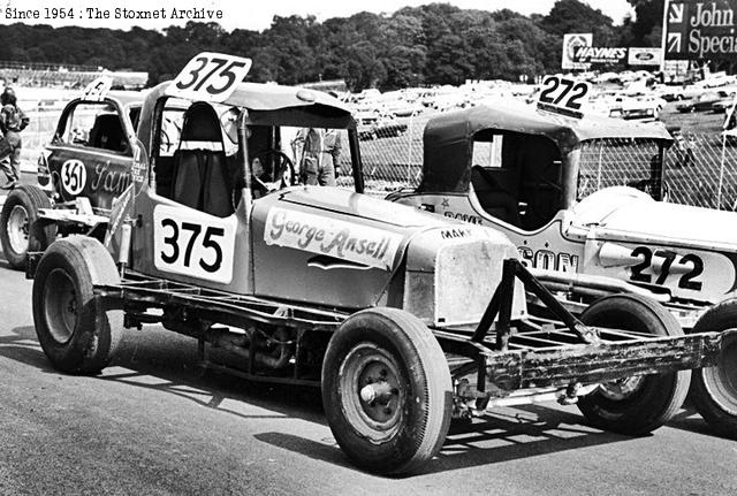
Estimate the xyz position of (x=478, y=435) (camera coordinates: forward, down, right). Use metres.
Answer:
(7.45, 1.21, 0.71)

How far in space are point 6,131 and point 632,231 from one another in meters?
13.6

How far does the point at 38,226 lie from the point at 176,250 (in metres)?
4.52

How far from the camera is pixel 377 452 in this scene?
627 cm

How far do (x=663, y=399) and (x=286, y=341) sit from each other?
2.47m

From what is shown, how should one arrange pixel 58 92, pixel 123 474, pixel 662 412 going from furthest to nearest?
1. pixel 58 92
2. pixel 662 412
3. pixel 123 474

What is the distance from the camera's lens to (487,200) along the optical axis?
10812 millimetres

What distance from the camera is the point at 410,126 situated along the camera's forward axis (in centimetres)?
2000

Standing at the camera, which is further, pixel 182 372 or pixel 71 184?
pixel 71 184

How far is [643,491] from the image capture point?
20.6ft

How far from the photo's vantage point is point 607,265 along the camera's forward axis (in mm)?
9805

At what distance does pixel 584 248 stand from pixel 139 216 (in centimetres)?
381

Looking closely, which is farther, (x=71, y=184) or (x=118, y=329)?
(x=71, y=184)

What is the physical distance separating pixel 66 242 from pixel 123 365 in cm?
113

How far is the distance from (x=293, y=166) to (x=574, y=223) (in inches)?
108

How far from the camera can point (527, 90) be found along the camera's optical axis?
220ft

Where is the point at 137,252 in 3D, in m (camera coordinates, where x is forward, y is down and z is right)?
(8.85, 0.04, -1.77)

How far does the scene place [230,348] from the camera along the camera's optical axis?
795 centimetres

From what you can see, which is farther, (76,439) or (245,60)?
(245,60)

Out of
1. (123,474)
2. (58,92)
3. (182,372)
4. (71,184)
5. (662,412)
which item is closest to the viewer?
(123,474)

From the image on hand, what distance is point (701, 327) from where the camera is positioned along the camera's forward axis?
802cm

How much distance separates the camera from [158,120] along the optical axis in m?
8.82

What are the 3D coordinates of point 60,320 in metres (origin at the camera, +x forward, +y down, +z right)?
(8.66, 0.55, -2.32)
